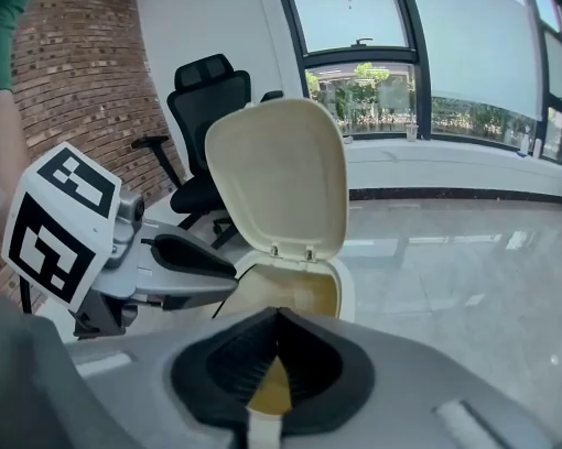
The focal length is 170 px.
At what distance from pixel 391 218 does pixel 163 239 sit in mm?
1141

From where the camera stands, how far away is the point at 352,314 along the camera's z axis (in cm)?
19.9

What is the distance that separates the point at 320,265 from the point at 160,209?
134.7 centimetres

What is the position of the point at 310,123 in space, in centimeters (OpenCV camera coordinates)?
(3.0, -10.2, 15.2)

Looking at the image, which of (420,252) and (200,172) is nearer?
(420,252)

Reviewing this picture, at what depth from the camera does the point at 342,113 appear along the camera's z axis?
113.5 centimetres

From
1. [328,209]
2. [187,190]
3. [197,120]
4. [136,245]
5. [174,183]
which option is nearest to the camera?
[136,245]

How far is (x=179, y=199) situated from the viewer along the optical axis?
0.605 m

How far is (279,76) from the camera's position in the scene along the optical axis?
82.3 cm

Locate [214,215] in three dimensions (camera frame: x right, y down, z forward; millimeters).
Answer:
(-606, -86, 1449)

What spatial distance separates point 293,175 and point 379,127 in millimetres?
1400

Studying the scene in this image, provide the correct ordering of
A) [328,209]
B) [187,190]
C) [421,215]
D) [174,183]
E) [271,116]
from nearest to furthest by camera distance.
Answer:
[271,116], [328,209], [187,190], [174,183], [421,215]

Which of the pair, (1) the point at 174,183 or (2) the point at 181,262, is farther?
(1) the point at 174,183

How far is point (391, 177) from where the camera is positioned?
101.6cm

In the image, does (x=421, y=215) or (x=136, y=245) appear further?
(x=421, y=215)

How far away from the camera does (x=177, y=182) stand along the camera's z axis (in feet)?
2.479

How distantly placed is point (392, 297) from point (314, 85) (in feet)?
4.777

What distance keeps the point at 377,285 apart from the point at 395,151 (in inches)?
33.80

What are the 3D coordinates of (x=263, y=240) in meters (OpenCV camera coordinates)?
(-0.030, 0.028, 0.285)

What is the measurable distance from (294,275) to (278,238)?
0.075 m

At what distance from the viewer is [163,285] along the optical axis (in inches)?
4.47

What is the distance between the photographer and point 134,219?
0.390ft

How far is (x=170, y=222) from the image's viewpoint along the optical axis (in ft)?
3.990
